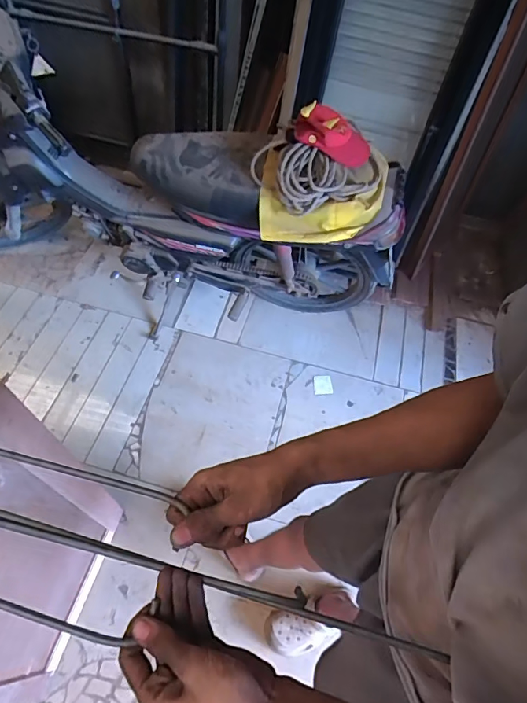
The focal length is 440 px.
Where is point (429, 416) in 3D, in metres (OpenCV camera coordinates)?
(0.163, 0.064, 0.432)

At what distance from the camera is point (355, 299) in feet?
5.924

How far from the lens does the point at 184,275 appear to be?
1.738m

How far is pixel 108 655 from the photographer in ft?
4.001

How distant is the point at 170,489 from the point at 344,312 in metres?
0.987

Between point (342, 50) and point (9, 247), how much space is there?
1.567m

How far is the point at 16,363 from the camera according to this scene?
5.576 feet

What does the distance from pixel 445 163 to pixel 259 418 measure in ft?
3.970

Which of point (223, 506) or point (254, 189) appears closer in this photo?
point (223, 506)

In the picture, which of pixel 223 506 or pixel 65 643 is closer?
pixel 223 506

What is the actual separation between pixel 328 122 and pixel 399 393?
99.9 cm

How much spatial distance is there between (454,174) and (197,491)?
1855 millimetres

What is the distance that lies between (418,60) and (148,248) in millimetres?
1142

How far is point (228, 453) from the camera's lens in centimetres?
157.8

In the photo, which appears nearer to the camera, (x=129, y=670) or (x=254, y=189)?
(x=129, y=670)

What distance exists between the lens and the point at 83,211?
158.4 cm

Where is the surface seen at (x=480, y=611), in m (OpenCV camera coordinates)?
(0.160, 0.191, 0.324)

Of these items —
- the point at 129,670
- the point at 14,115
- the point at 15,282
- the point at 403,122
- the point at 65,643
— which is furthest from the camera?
the point at 15,282

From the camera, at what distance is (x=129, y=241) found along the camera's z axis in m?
1.604

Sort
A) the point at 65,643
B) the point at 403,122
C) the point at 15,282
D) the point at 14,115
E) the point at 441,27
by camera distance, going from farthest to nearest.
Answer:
the point at 15,282
the point at 403,122
the point at 441,27
the point at 65,643
the point at 14,115

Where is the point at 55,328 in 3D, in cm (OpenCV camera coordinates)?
(-83.1, -9.3, 175.9)

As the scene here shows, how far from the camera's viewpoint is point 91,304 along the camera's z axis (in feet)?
6.020

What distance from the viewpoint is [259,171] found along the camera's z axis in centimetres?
118.2
